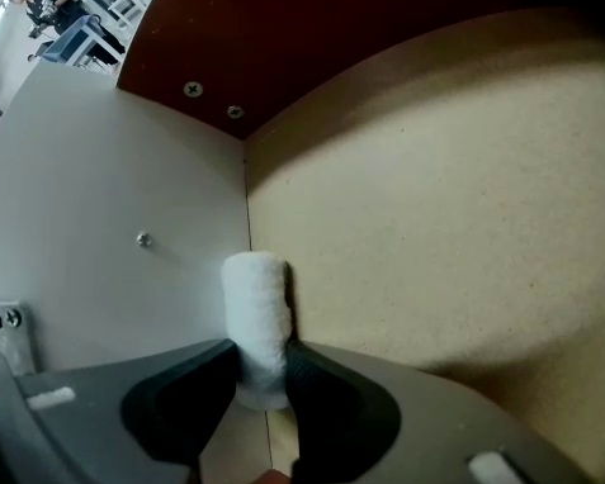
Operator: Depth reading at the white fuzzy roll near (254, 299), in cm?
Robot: 9.7 cm
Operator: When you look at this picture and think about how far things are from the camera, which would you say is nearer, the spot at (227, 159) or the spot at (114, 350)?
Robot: the spot at (114, 350)
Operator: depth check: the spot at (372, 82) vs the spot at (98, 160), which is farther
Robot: the spot at (372, 82)
